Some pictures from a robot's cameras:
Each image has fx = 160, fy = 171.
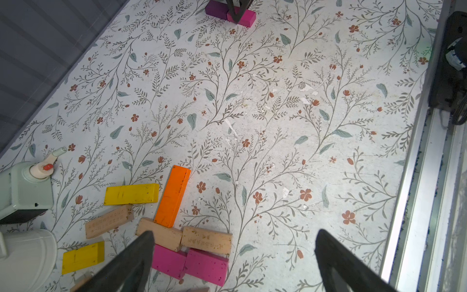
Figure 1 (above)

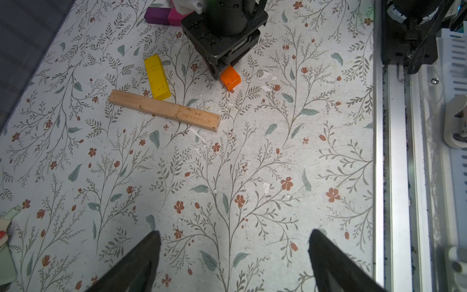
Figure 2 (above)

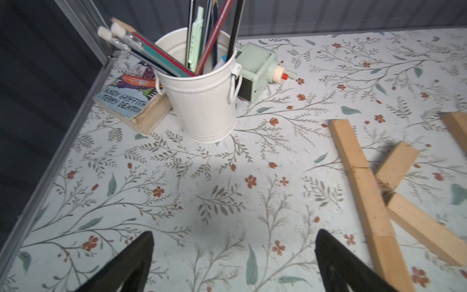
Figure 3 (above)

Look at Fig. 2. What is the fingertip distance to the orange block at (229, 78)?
From the fingertips, the distance to the orange block at (229, 78) comes to 0.245 m.
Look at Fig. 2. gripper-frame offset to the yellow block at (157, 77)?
To touch the yellow block at (157, 77), the robot must shift its gripper 0.142 m left, 0.055 m up and 0.265 m forward.
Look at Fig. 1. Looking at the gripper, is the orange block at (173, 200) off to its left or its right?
Relative to the end effector, the orange block at (173, 200) falls on the left.
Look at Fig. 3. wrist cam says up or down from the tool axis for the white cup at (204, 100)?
In the camera picture, the vertical way to aim at the white cup at (204, 100) is up.
